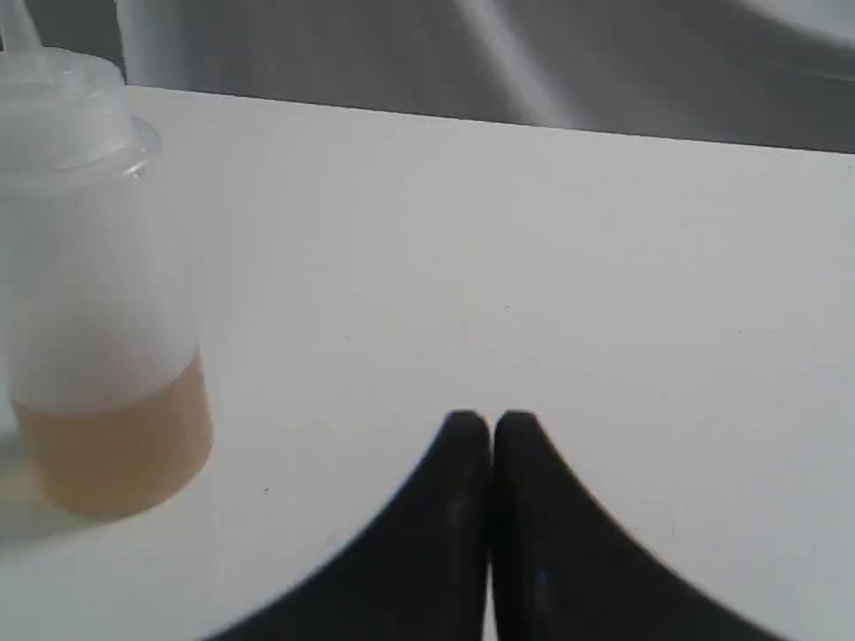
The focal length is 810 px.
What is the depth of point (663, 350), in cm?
43.4
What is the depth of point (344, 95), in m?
1.356
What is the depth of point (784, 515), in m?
0.344
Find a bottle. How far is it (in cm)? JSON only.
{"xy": [83, 294], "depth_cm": 27.2}
